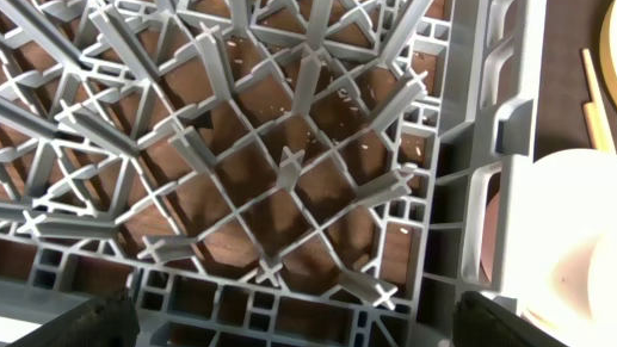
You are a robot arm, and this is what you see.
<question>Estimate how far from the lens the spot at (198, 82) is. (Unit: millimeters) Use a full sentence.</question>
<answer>In this image, the depth of the spot at (198, 82) is roughly 272 millimeters.</answer>
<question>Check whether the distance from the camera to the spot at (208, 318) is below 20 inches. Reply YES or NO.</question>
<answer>YES</answer>
